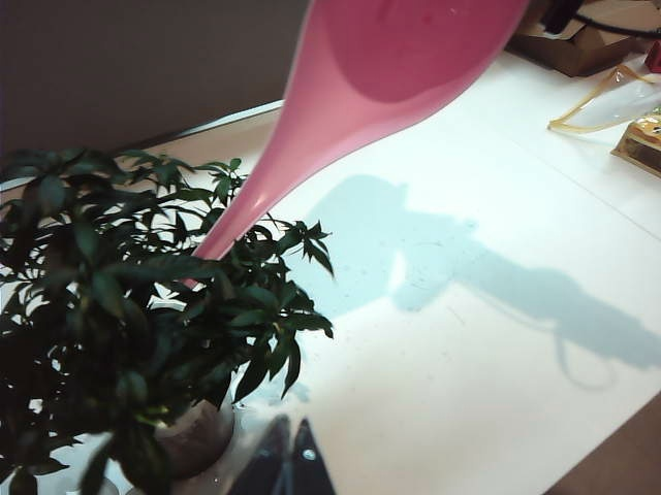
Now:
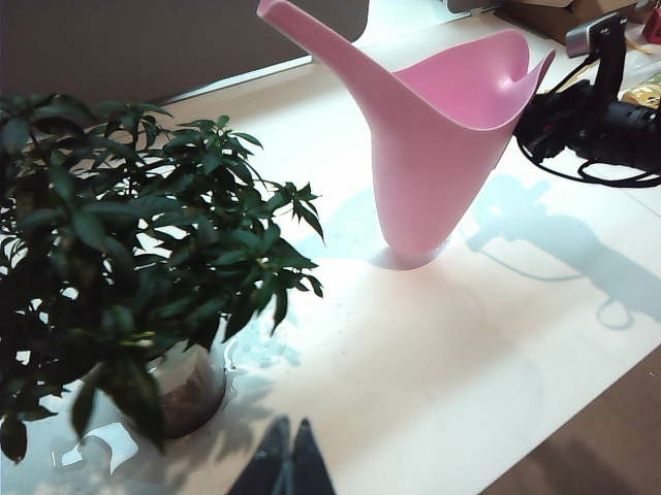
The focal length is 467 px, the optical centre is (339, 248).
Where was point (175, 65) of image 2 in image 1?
[185, 99]
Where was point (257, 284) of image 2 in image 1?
[271, 343]
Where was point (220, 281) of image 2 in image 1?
[234, 340]
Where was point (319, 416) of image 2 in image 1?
[328, 456]
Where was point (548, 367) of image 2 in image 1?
[561, 406]
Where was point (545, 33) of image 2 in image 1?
[550, 65]
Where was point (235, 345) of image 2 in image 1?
hidden
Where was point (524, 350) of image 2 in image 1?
[535, 387]
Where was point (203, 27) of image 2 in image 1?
[214, 62]
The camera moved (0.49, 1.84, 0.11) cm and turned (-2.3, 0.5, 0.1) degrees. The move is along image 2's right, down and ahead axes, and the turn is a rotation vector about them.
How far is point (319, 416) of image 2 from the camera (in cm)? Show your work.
In image 1: (328, 456)
Lens distortion: small
With the camera's turn undone = (328, 456) rotated by (2.3, -0.5, -0.1) degrees = (324, 434)
Shift in y = 434 − 416 = 18 px
Pixels from centre = 434 − 248 = 186 px
Depth = (focal length × move down − pixels from centre × move ahead) / shift = (467 × 1.84 − 186 × 0.11) / 18 = (859.28 − 20.46) / 18 = 838.82 / 18 = 46.6 cm
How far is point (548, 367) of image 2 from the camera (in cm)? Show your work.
In image 1: (561, 406)
Lens distortion: small
With the camera's turn undone = (561, 406) rotated by (2.3, -0.5, -0.1) degrees = (554, 384)
Shift in y = 384 − 367 = 17 px
Pixels from centre = 384 − 248 = 136 px
Depth = (focal length × move down − pixels from centre × move ahead) / shift = (467 × 1.84 − 136 × 0.11) / 17 = (859.28 − 14.96) / 17 = 844.32 / 17 = 49.7 cm
